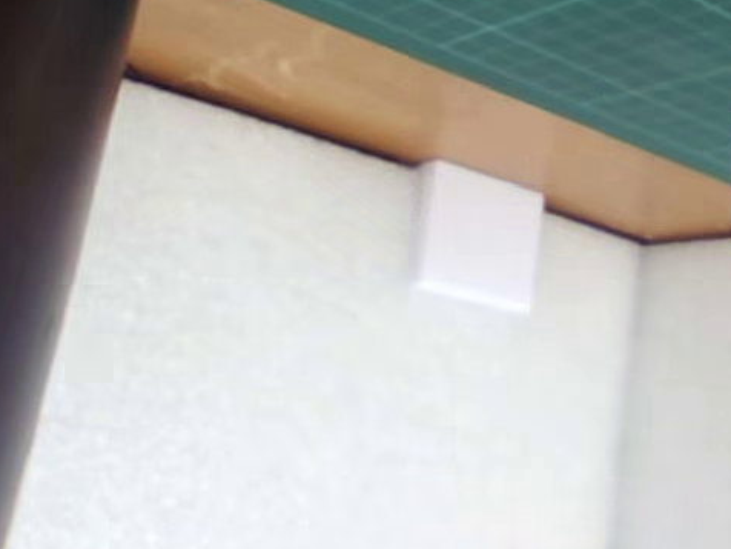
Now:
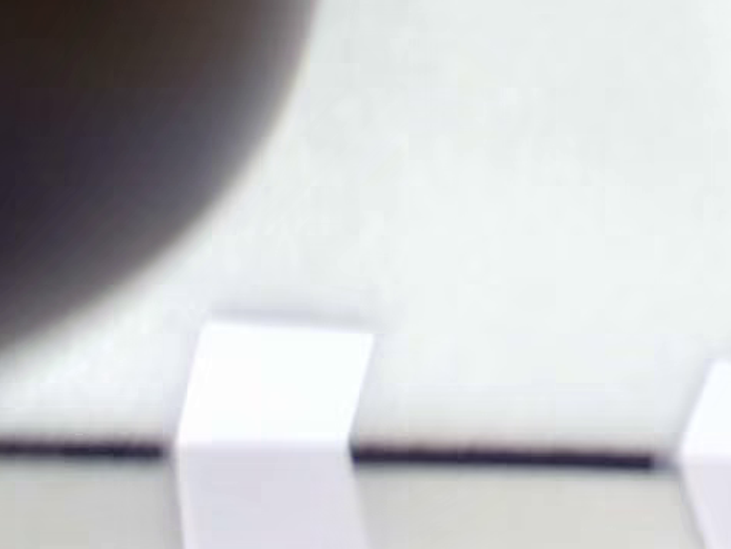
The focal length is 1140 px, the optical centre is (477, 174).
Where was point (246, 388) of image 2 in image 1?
out of view
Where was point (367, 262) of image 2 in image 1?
out of view
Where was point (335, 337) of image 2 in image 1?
out of view
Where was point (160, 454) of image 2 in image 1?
out of view
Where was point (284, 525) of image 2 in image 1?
out of view
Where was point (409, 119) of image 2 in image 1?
out of view
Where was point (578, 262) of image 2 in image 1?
out of view
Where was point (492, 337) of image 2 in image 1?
out of view
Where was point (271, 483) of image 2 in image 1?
out of view
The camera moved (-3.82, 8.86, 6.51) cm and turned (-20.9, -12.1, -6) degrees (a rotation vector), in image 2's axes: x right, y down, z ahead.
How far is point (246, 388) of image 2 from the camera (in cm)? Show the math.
Match in image 1: out of view, so can't triangulate
Estimated depth: about 46.5 cm
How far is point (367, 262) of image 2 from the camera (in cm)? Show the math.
Match in image 1: out of view, so can't triangulate
Estimated depth: about 47.5 cm
